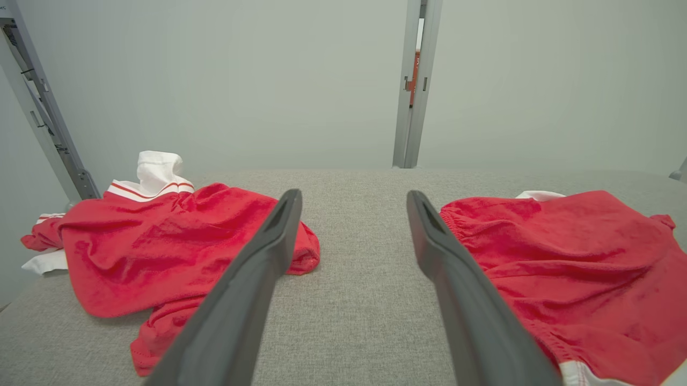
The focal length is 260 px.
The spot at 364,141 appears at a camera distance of 76 centimetres.
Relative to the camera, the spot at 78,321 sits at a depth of 22 centimetres.
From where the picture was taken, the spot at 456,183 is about 43 centimetres away.
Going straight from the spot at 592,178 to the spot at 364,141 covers 51 centimetres.
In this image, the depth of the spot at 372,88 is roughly 69 centimetres.
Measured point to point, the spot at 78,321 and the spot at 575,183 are 69 centimetres apart.
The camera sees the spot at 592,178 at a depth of 47 centimetres.
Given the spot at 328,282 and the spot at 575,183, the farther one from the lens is the spot at 575,183.
